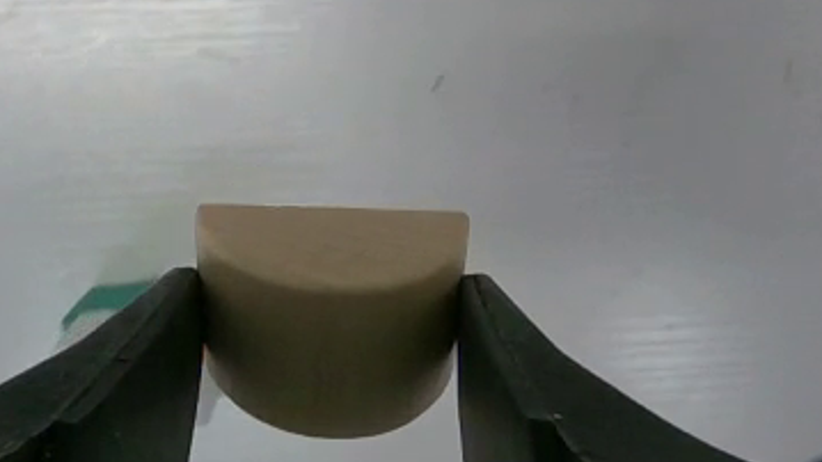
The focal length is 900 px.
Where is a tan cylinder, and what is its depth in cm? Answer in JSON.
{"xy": [330, 300], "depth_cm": 13.1}
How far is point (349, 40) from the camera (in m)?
0.301
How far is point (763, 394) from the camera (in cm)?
32.7
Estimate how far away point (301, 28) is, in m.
0.301
